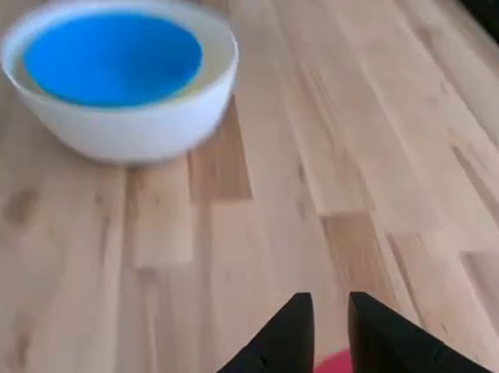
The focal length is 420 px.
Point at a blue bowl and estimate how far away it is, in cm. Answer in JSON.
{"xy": [111, 59], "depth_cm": 34.0}
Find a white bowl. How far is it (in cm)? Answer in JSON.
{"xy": [137, 134], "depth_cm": 27.3}
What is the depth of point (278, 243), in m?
0.281
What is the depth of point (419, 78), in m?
0.429
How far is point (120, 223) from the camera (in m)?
0.276
